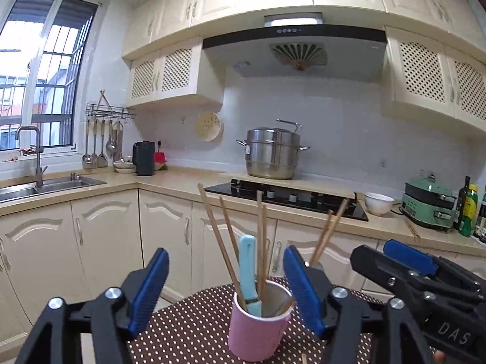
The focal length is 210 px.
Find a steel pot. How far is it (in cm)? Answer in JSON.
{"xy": [272, 154], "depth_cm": 98.0}
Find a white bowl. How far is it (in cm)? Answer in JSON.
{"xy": [378, 204], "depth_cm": 73.1}
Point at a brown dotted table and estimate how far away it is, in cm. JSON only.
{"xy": [182, 362], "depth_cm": 23.7}
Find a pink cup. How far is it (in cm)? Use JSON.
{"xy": [256, 335], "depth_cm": 22.8}
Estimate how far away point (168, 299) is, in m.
1.244
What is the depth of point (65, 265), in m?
0.781
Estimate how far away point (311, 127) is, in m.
1.180
